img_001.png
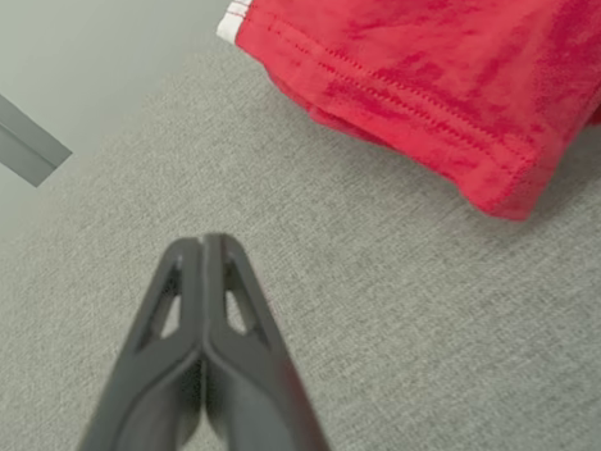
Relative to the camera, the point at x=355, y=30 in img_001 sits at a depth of 20.7 cm.
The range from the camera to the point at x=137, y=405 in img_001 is 7.1 cm.
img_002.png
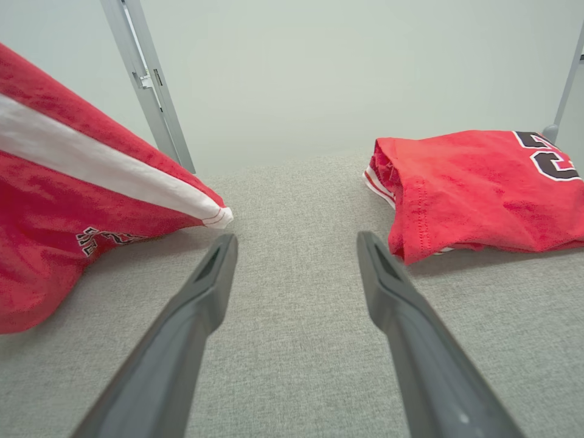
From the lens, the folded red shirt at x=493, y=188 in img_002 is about 24.4 cm away.
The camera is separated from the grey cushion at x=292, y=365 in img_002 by 19.1 cm.
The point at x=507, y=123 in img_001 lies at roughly 18.1 cm from the camera.
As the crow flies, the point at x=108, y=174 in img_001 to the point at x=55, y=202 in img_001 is 5.5 cm.
